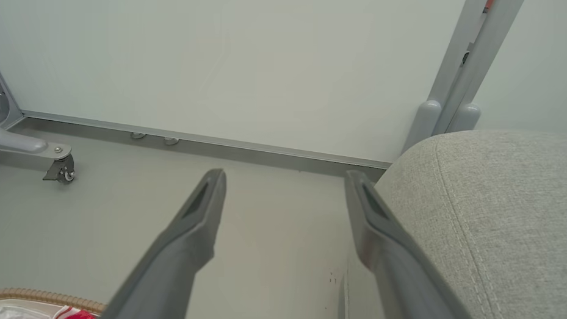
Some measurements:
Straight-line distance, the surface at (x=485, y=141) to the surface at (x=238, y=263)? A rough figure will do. about 438 millimetres
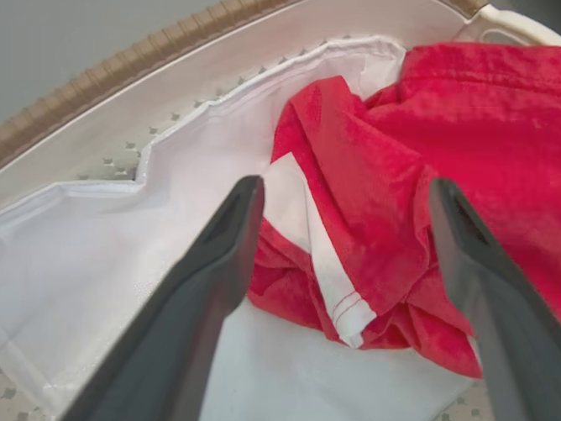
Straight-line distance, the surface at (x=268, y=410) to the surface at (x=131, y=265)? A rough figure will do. about 115 millimetres
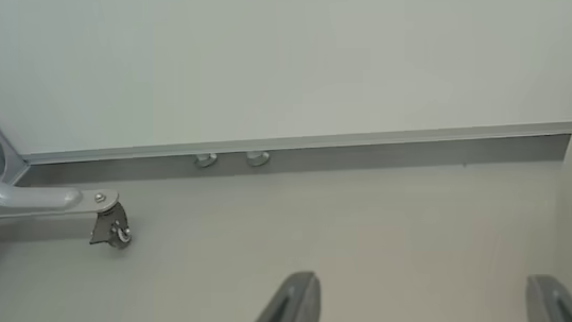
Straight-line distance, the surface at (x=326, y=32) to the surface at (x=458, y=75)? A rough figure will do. about 186 millimetres
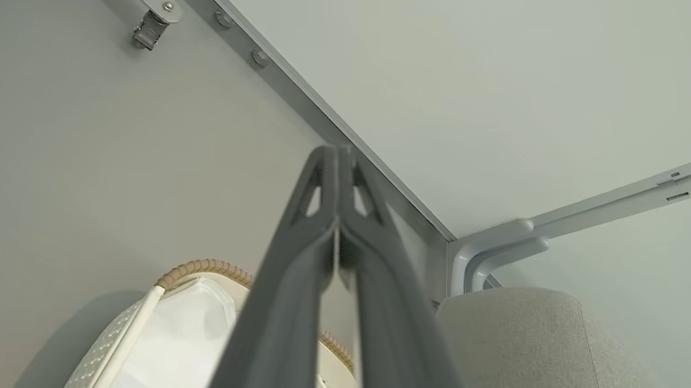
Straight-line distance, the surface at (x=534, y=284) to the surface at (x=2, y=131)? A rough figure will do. about 1089 millimetres
